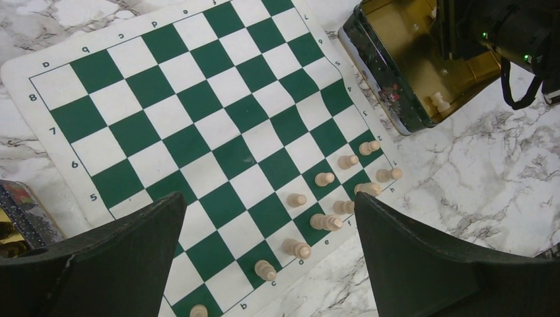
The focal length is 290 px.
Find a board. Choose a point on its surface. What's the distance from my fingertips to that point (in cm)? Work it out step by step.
Where the fingertips would meet: pixel (268, 198), depth ≈ 14.9 cm
Board: pixel (199, 100), depth ≈ 31.1 cm
Ahead = object depth - fingertip depth = 31.1 - 14.9 = 16.2 cm
Right of the fingertips ≈ -8.4 cm
Down from the fingertips ≈ -8.5 cm
Distance = √(ahead² + right² + down²) = √(16.2² + (-8.4)² + (-8.5)²) = 20.1 cm
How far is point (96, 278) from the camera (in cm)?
7.7
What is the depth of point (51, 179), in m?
0.26
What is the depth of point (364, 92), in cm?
37.3
